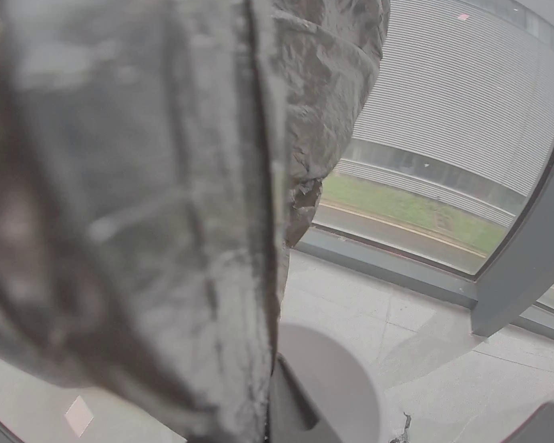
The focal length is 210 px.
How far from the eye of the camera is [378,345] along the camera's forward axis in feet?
1.276

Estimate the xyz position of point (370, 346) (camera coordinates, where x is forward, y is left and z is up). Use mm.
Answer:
(390, -213, -269)

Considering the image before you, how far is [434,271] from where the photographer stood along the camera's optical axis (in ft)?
1.572

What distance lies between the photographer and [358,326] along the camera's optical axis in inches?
16.91

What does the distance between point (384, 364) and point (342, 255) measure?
0.941 feet

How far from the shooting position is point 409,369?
0.339 m

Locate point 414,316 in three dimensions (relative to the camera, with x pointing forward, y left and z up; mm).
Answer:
(432, -348, -226)

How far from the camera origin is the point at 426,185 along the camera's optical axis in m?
0.445

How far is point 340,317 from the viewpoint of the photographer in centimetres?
45.0

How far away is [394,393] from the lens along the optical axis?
306mm

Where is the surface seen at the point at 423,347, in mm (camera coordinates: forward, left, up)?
(370, -345, -278)

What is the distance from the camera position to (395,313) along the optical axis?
446 millimetres

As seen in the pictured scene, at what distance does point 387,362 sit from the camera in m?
0.359

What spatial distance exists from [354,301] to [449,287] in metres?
0.265
